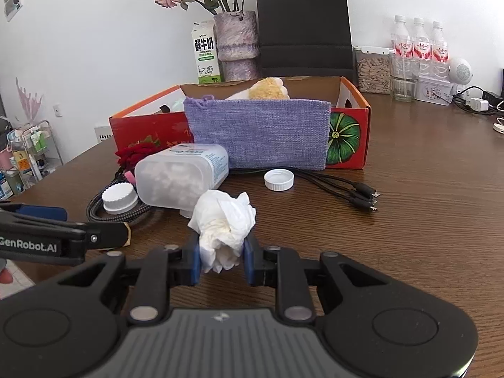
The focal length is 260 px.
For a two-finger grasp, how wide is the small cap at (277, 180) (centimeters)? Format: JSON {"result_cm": 3.0}
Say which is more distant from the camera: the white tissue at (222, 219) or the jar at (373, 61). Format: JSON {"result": "jar"}
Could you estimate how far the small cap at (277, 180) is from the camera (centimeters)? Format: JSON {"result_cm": 26.1}
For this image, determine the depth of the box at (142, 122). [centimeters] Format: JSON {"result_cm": 32.1}
